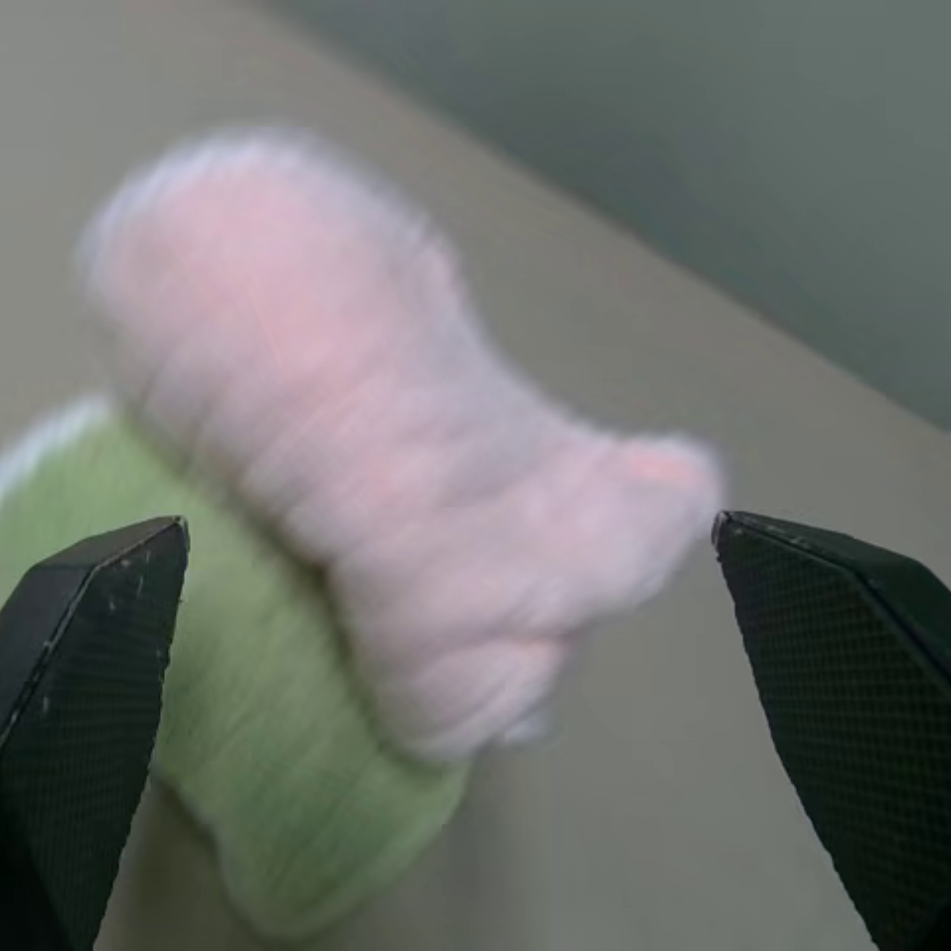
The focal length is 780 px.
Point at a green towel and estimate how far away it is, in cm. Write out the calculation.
Pixel: (314, 811)
Edge pixels: (33, 432), (387, 882)
Apparent size = √((387 − 33)² + (882 − 432)²) = 573 px
True size ≈ 12.2 cm
Distance from the camera = focal length × true size ÷ apparent size = 780 × 12.2 ÷ 573 = 16.6 cm
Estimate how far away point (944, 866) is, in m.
0.063
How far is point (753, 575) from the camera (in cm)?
9.7
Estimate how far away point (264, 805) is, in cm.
15.7
